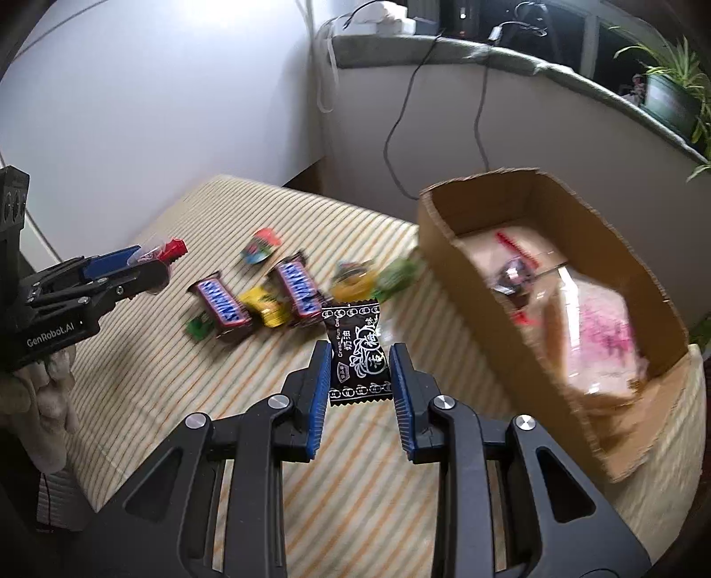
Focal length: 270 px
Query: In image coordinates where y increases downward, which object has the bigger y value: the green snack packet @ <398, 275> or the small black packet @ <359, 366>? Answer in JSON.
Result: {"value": "the small black packet"}
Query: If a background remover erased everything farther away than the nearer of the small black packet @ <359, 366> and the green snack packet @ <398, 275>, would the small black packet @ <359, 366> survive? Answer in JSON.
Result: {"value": "yes"}
